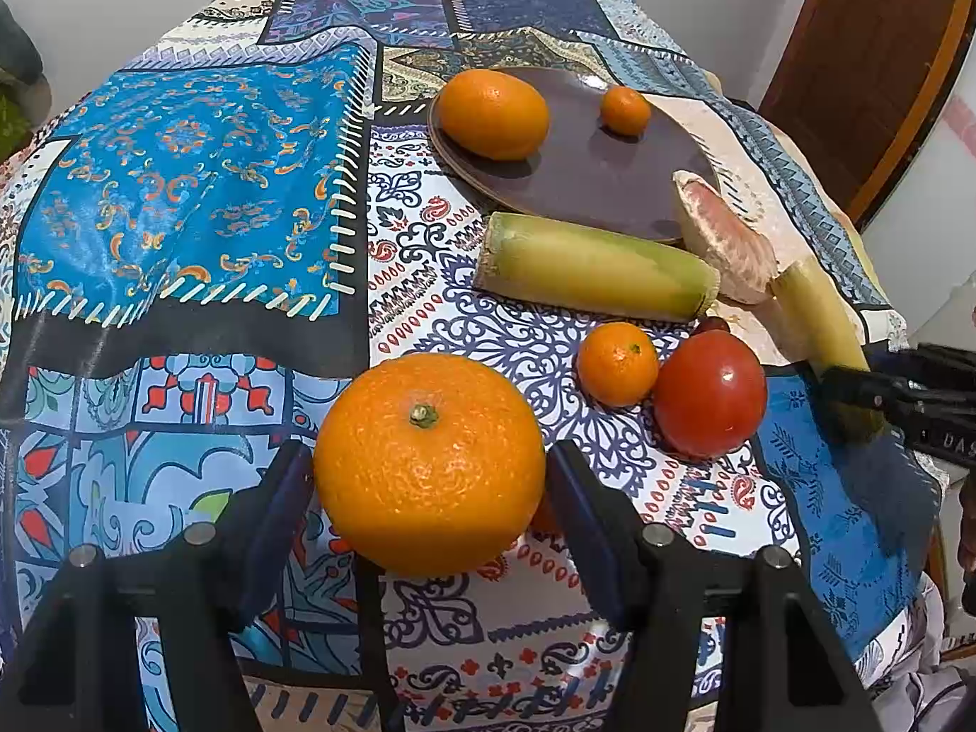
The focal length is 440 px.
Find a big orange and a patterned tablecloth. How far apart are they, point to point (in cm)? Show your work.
Big orange: pixel (430, 464), depth: about 9.6 cm
Patterned tablecloth: pixel (185, 197), depth: about 20.7 cm
Difference across the image: about 17.5 cm
Depth difference = 20.7 - 9.6 = 11.1 cm
Straight-line distance = sqrt(difference across the image^2 + depth difference^2) = sqrt(17.5^2 + 11.1^2) = 20.7 cm
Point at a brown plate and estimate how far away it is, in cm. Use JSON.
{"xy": [595, 176], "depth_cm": 24.2}
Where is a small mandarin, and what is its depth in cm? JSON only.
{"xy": [618, 364], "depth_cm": 15.2}
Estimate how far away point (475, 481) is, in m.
0.096
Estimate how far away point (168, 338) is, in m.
0.153
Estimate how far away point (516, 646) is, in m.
0.103
